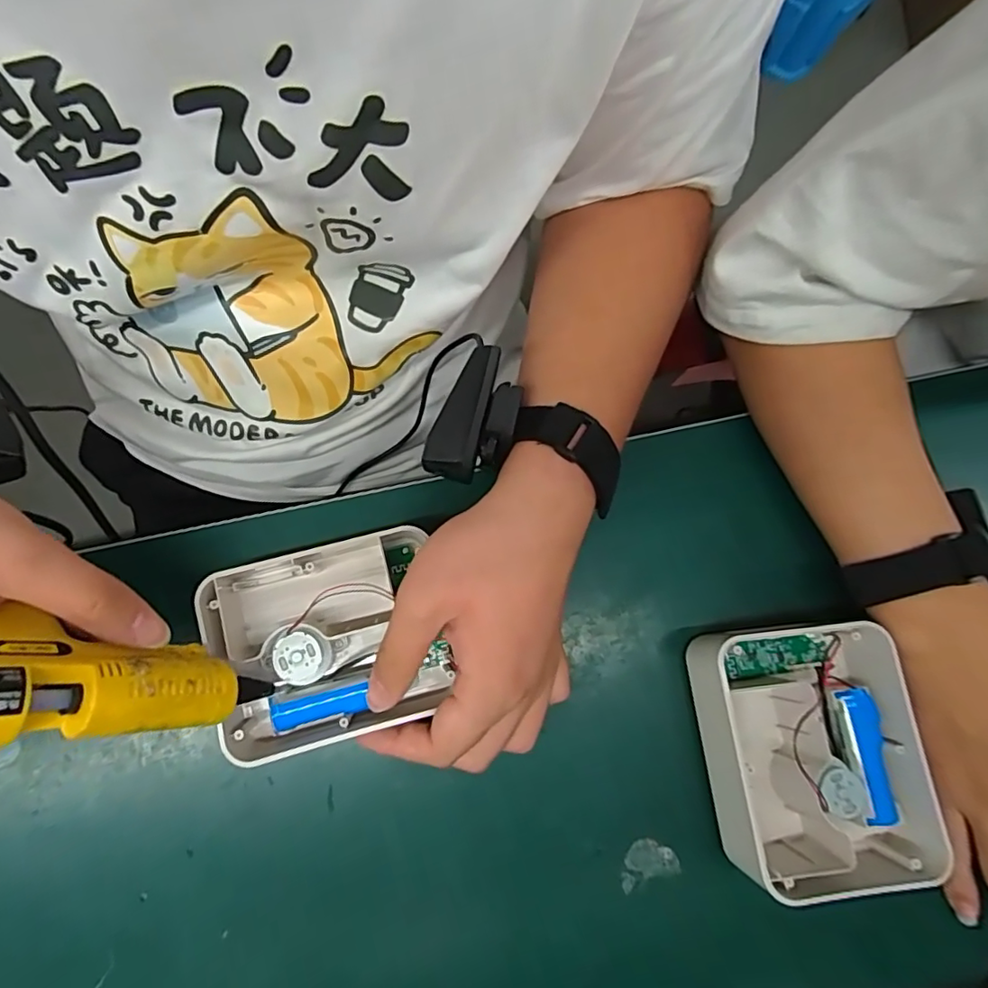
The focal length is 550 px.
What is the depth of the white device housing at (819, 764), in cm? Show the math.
Endpoints: (792, 628), (846, 899)
Physical size ≈ 15.0 cm
Apparent size = √((846 − 792)² + (899 − 628)²) = 276 px
Depth = focal length × physical size / apparent size = 550 × 15.0 / 276 = 29.9 cm
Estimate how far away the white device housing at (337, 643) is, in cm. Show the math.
Endpoints: (219, 728), (454, 671)
Physical size ≈ 13.3 cm
Apparent size = √((454 − 219)² + (728 − 671)²) = 242 px
Depth = focal length × physical size / apparent size = 550 × 13.3 / 242 = 30.2 cm
